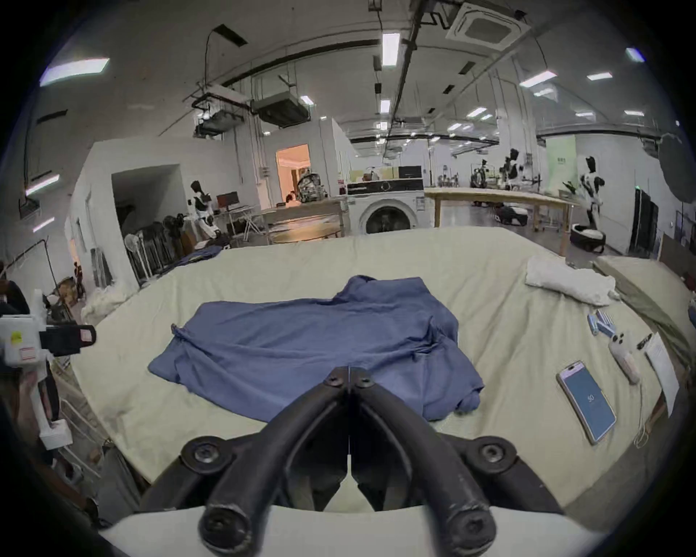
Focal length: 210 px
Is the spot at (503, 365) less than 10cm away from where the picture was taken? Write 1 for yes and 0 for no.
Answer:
0
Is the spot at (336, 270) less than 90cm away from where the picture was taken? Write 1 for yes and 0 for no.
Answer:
1
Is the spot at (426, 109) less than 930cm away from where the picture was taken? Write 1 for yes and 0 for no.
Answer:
1
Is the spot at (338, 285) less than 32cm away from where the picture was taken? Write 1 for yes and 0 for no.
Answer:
0
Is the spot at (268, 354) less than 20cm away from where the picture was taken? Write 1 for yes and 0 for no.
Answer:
0
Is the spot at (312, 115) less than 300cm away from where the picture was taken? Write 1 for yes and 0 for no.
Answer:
0
